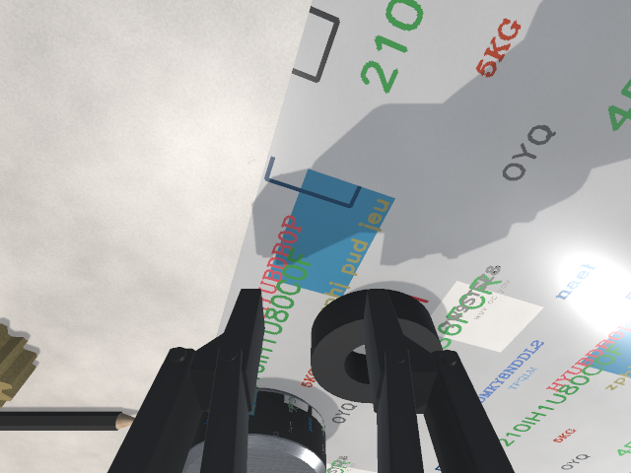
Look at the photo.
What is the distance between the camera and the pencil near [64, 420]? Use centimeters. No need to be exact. about 22 centimetres
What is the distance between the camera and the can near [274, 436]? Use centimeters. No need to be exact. about 19 centimetres
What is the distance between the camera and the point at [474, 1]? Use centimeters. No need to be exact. about 11 centimetres
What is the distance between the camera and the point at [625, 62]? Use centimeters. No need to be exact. about 12 centimetres
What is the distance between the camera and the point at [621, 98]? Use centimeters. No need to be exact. about 13 centimetres
